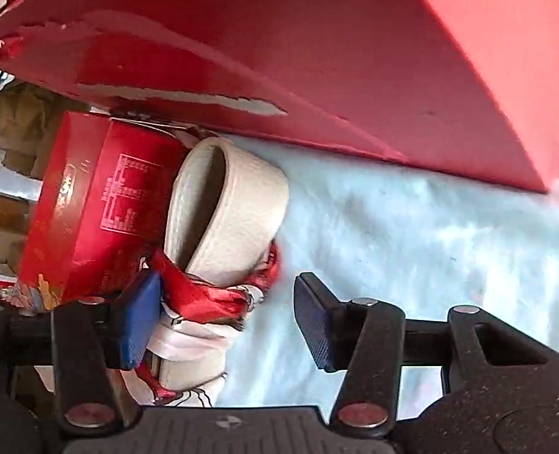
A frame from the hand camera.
In this image, the depth of point <521, 20> is roughly three inches.
The estimated depth of point <81, 139> from the camera is nine inches.
The range from the camera to point <85, 201> is eight inches.
The estimated distance from point <125, 141> to point <500, 231> is six inches.
The straight-line distance between point <521, 20> and point <81, 139> is eight inches.
